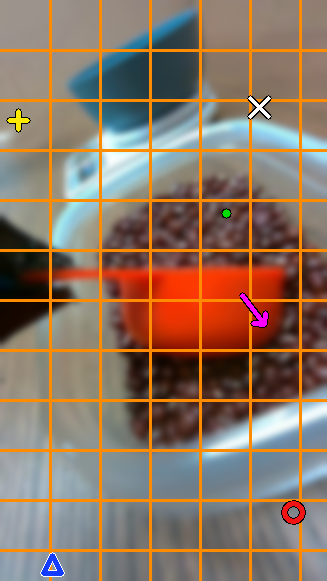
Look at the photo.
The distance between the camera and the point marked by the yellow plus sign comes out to 40.6 inches.
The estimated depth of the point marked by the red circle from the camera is 4.0 inches.
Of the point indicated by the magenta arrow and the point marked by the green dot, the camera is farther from the point marked by the green dot.
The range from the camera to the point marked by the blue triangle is 4.6 inches.
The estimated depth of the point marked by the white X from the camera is 13.8 inches.
